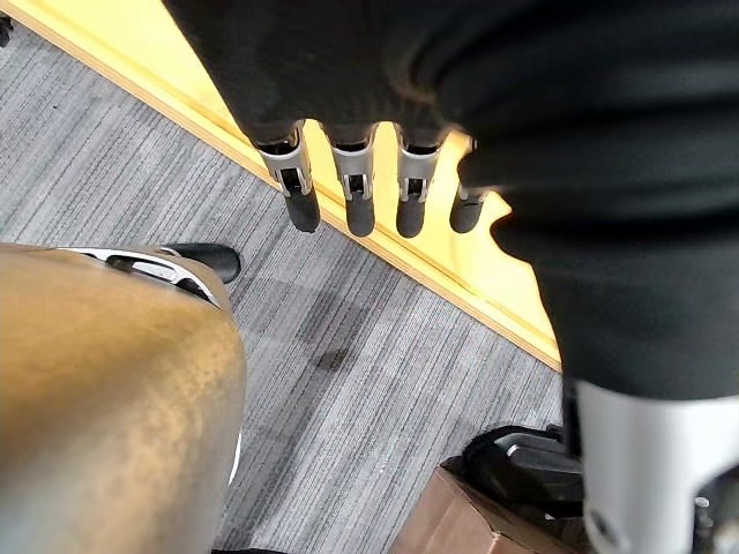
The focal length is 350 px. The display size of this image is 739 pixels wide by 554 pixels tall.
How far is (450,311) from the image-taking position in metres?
0.619

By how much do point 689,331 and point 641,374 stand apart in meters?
0.011

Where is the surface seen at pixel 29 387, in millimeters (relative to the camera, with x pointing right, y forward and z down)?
(-94, 92, 26)

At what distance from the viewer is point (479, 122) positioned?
0.065 metres

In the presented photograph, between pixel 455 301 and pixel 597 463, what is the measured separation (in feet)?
1.485

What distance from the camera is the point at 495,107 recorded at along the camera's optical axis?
0.200 ft

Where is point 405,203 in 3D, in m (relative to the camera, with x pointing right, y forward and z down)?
(0.012, 0.172, -0.042)

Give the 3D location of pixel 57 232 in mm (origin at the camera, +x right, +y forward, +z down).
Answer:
(-473, 509, -82)

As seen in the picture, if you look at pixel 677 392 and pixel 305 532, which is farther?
pixel 305 532

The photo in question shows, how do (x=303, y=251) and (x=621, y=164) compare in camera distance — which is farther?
(x=303, y=251)

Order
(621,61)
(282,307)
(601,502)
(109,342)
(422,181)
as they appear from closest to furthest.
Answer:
(621,61) < (601,502) < (109,342) < (422,181) < (282,307)

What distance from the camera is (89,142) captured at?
0.519m

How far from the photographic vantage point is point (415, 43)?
0.061 metres

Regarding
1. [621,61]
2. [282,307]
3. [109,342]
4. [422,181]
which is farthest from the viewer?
[282,307]

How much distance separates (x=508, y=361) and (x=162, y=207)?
632 mm

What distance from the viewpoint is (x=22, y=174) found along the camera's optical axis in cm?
49.5

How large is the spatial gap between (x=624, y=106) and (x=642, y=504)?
2.82 inches

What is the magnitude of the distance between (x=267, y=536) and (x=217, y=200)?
545 millimetres

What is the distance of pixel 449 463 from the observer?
62.4 centimetres

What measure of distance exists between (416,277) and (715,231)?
45.4 centimetres

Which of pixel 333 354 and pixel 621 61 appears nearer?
pixel 621 61

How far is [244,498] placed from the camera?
22.08 inches

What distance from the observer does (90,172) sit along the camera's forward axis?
1.707 ft
